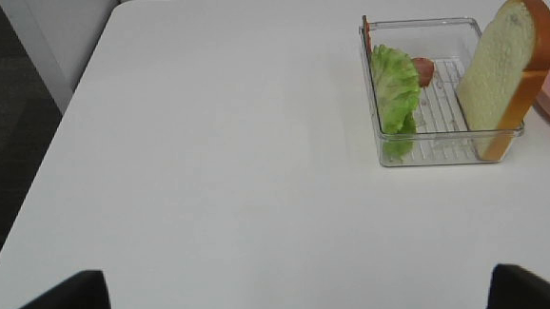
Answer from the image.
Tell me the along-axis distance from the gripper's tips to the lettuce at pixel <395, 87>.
Something like 13.8 in.
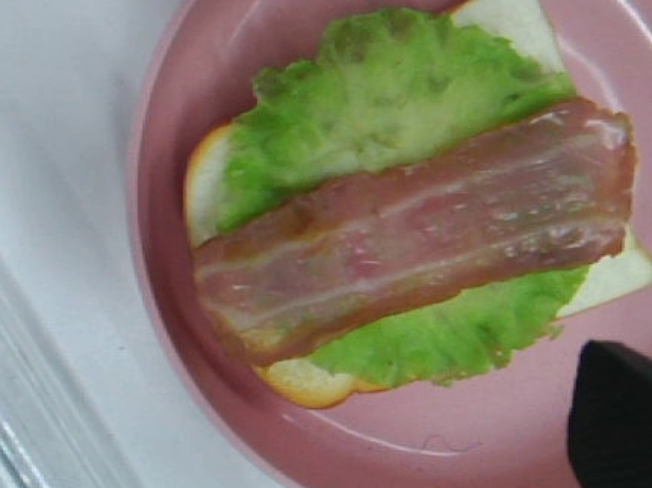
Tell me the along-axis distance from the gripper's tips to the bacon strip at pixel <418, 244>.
Something like 3.6 in.
